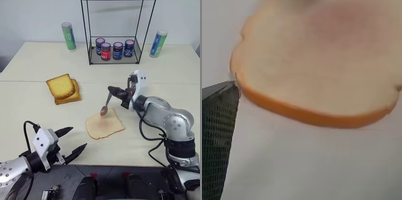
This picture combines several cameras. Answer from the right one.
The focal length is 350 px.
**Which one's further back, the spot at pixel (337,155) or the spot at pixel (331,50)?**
The spot at pixel (331,50).

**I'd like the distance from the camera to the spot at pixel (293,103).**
17.6cm.

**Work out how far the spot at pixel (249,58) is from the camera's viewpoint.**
19.3cm.

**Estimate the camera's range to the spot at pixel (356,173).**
16.3cm.

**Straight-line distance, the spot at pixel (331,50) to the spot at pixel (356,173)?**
7.0cm.

